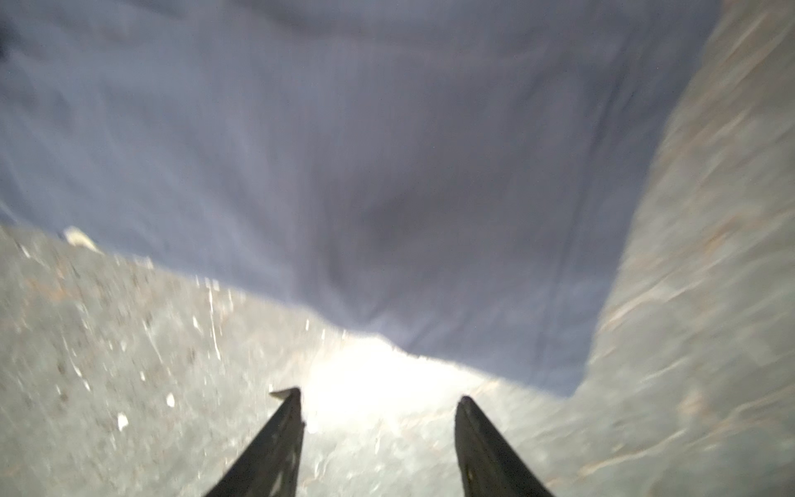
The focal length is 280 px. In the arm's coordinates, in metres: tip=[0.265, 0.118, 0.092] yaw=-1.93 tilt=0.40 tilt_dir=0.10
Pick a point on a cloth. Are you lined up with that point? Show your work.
Cloth: at (180, 145)
Spot straight below the gripper: (402, 320)
Offset right in the image ≈ -0.135 m
Offset up in the image ≈ 0.101 m
Image right, in the arm's axes = (cos(yaw), sin(yaw)) = (cos(-1.93), sin(-1.93)) = (-0.352, -0.936)
Image up, in the arm's axes = (-sin(yaw), cos(yaw)) = (0.936, -0.352)
Move = offset right × image right + offset up × image up = -0.135 × (-0.352, -0.936) + 0.101 × (0.936, -0.352) = (0.142, 0.091) m
Target = tip + move = (0.265, 0.118) + (0.142, 0.091) = (0.407, 0.209) m
Distance to move = √(0.142² + 0.091²) = 0.169 m
Lined up (within 0.02 m)? 0.169 ≥ 0.02, so no
